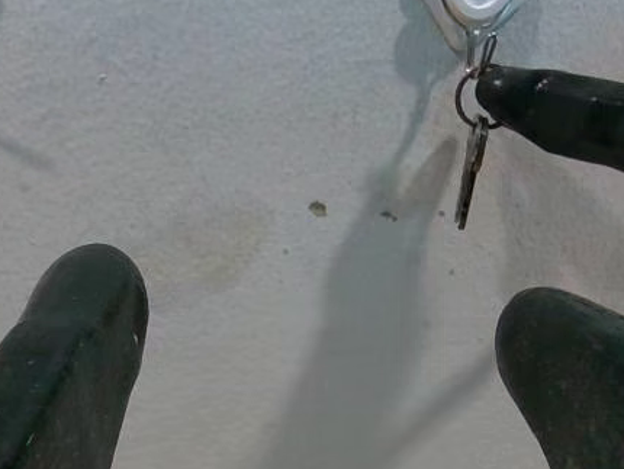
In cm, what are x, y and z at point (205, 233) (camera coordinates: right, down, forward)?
(-5.1, -0.1, 28.0)

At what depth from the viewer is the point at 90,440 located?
71mm

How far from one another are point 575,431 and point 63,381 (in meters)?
0.07

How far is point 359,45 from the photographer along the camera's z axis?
0.865 feet

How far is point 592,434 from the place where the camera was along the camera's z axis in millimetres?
77

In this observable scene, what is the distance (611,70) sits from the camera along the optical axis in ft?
0.96

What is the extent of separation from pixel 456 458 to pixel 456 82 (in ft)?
0.75

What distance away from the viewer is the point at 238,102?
261mm

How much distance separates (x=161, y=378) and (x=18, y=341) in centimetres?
24.7

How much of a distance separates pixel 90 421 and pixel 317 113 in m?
0.22

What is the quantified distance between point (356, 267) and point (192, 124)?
10.9cm

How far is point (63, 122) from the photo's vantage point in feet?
0.81

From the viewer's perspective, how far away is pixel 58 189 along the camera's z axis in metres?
0.26

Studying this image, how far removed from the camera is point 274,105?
0.27 meters

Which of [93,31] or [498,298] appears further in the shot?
[498,298]

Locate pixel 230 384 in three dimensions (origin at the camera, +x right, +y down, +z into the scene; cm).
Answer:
(-4.4, 8.1, 31.4)

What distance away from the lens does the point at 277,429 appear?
332 millimetres

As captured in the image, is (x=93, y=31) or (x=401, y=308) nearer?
(x=93, y=31)

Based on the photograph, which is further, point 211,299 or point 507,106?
point 211,299

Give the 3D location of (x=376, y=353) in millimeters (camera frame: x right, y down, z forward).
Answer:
(36, 66, 326)

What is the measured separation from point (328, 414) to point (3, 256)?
0.19m
